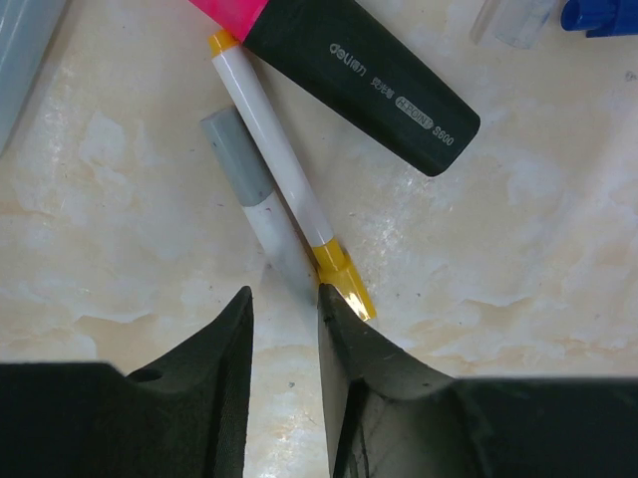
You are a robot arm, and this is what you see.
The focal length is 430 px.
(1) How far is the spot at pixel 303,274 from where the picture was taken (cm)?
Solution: The spot at pixel 303,274 sits about 15.2 centimeters away.
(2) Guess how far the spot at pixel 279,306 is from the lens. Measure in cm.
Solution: The spot at pixel 279,306 sits about 16.6 centimeters away.
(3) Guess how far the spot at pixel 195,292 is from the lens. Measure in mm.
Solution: Roughly 159 millimeters.
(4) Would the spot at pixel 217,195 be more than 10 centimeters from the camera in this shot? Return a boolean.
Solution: true
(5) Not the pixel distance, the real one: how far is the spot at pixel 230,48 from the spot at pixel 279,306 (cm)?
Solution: It comes to 9.3 centimeters.
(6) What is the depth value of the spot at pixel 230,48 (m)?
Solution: Estimated at 0.120 meters.
